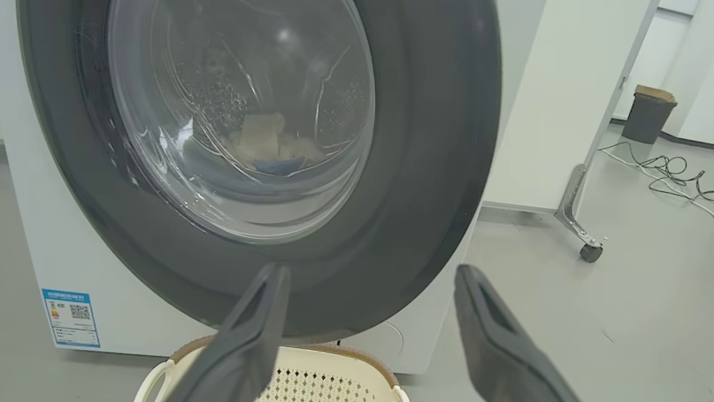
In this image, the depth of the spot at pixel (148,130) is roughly 0.51 m.
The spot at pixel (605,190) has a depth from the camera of 1.86 m.
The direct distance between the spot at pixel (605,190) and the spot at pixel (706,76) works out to 2.08 m.
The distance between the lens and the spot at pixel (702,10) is 3.07 m.
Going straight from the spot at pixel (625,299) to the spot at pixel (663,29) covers 3.07 m.
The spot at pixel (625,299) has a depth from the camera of 1.08 m.
